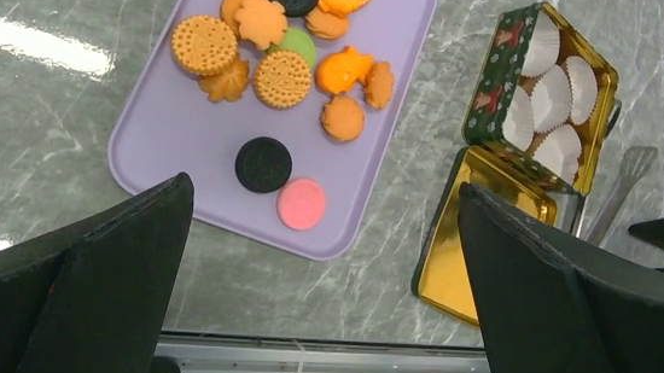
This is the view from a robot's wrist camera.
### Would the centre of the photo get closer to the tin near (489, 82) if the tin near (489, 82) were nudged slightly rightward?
no

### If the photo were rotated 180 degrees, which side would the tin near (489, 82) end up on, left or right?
left

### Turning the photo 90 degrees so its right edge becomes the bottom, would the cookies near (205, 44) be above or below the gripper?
above

